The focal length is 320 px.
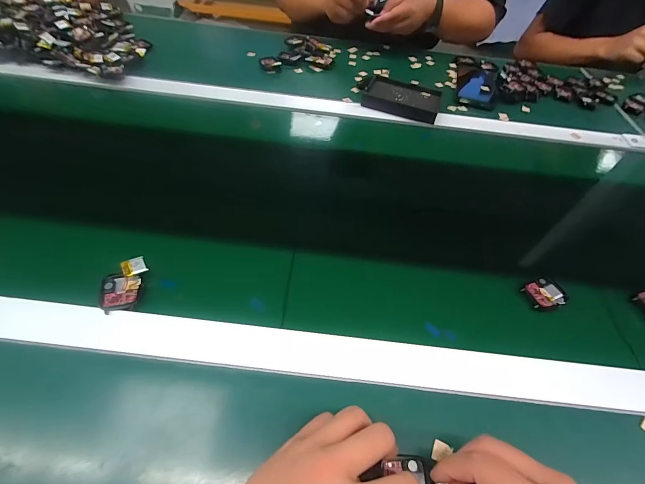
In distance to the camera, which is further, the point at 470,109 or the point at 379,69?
the point at 379,69

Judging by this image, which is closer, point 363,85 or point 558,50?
point 363,85

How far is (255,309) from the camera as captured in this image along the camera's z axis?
33.3cm

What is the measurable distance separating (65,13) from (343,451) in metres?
0.876

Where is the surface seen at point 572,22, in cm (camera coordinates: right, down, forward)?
(72.2, -63.4, 92.1)

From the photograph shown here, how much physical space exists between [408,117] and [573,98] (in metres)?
0.389

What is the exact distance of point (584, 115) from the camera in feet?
2.138

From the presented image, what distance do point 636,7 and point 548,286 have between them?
1093mm

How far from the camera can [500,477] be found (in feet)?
0.664

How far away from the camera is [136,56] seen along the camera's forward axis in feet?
1.960

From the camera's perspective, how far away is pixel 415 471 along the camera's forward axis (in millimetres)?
250

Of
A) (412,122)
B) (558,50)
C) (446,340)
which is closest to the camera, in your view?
(446,340)

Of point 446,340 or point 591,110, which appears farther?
point 591,110

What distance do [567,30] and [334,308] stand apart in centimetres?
115.0

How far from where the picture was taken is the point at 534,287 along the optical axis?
14.47 inches

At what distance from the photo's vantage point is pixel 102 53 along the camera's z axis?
0.580 m

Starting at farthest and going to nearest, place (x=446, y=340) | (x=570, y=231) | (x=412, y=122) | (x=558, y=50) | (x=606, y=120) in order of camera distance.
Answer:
1. (x=558, y=50)
2. (x=570, y=231)
3. (x=606, y=120)
4. (x=412, y=122)
5. (x=446, y=340)

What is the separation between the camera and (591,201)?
67.3cm

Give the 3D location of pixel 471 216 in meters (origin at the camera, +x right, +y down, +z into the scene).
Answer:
(0.461, -0.080, 0.986)

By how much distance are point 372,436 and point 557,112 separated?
733mm

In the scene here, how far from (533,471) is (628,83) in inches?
37.31

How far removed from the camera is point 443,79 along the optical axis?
68.7cm

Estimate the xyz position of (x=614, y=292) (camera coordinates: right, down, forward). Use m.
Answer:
(0.351, 0.061, 0.383)
